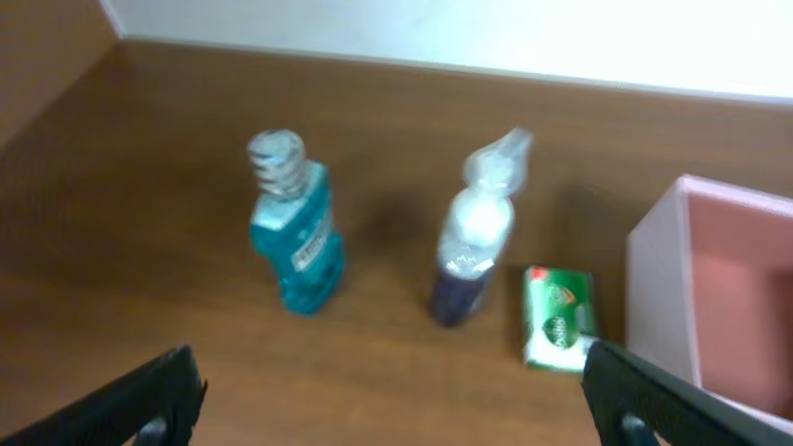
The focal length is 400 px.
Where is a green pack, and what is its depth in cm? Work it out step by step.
Location: (558, 295)
Opposite edges: (561, 270), (561, 369)
Size in pixels = 369 − 270 = 99 px
Physical size ≈ 8.7 cm
Distance = focal length × physical size ÷ size in pixels = 400 × 8.7 ÷ 99 = 35.2 cm
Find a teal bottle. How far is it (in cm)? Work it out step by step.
Location: (295, 237)
Opposite edges: (251, 230), (331, 213)
Size in pixels = √((331 − 251)² + (230 − 213)²) = 82 px
Physical size ≈ 6.0 cm
Distance = focal length × physical size ÷ size in pixels = 400 × 6.0 ÷ 82 = 29.3 cm
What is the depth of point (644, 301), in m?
0.335
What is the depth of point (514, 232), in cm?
42.1
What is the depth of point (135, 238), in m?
0.410
